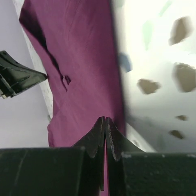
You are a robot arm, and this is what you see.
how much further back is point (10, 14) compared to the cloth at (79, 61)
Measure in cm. 41.3 cm
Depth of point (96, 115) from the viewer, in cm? 18.5 cm
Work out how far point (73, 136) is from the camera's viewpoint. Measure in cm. 29.2 cm
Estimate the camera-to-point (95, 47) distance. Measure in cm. 12.7 cm
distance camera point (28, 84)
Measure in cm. 38.3 cm
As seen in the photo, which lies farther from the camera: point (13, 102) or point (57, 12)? point (13, 102)
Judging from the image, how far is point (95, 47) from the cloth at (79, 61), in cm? 3.7 cm
